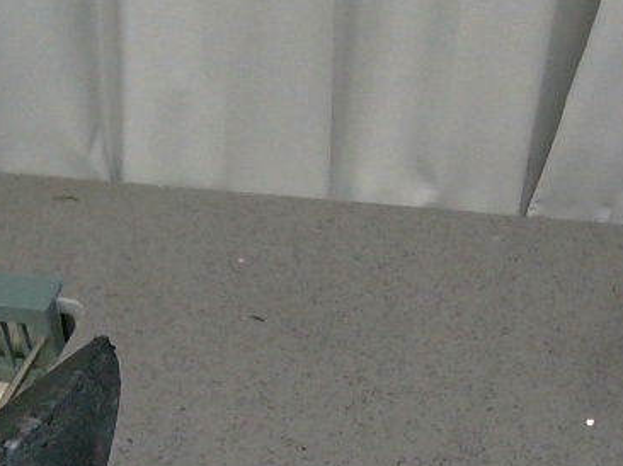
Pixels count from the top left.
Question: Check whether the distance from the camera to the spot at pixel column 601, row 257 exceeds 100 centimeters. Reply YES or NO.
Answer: NO

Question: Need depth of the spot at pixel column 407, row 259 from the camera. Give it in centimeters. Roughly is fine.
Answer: 59 centimeters

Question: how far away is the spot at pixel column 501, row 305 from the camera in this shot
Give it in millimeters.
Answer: 544 millimeters

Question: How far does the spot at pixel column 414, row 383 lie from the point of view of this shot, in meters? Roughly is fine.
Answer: 0.47 meters

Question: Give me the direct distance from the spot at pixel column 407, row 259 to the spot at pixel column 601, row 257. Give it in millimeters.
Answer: 180 millimeters

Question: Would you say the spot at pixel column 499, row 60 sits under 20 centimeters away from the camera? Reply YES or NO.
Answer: NO

